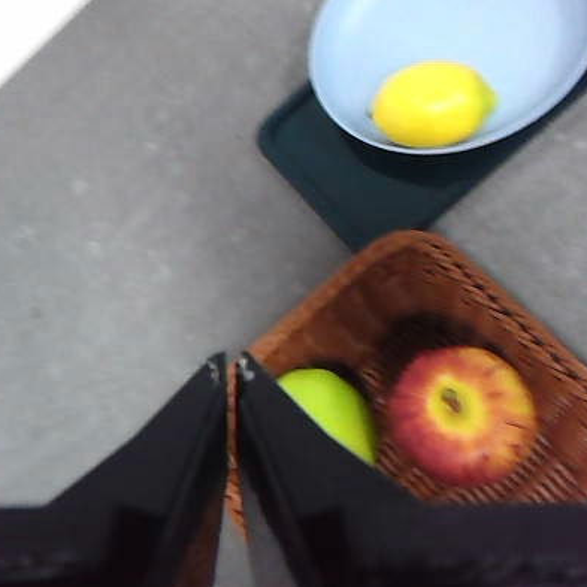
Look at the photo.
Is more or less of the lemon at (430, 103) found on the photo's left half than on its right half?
less
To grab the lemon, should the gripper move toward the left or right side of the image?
right
